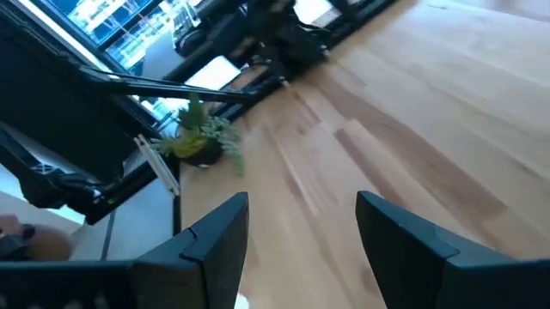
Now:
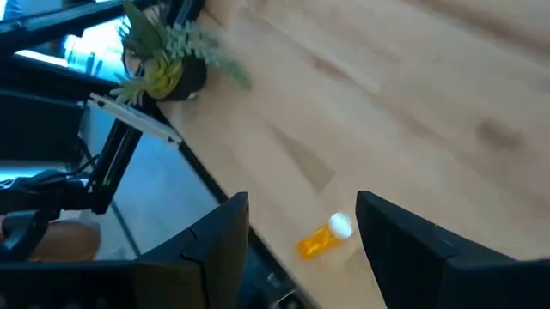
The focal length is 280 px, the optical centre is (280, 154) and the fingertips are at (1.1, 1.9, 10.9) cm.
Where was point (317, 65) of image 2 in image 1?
[289, 183]
